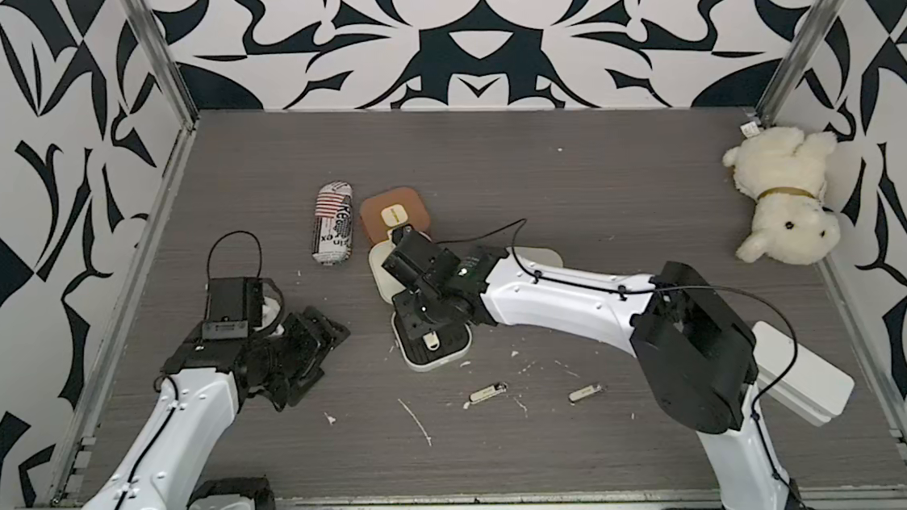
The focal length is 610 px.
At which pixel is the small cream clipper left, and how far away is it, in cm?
(482, 395), 87.7 cm
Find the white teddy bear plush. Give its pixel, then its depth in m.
(775, 167), 1.041 m
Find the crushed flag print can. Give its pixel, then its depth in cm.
(334, 215), 103.0 cm
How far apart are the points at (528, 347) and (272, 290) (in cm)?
39.7
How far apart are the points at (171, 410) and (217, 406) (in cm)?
4.1
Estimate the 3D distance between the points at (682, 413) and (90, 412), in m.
0.839
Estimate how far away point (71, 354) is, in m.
0.913
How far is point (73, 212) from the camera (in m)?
0.921
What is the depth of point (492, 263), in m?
0.668
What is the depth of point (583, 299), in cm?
57.2
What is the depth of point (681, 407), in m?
0.532
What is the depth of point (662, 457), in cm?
82.8
